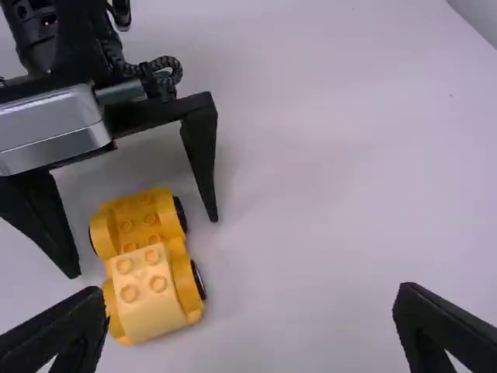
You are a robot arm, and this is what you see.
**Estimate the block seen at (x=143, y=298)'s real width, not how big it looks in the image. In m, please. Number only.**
0.052

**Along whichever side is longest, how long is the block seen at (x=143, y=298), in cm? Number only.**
9.4

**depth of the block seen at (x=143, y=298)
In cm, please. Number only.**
16.6

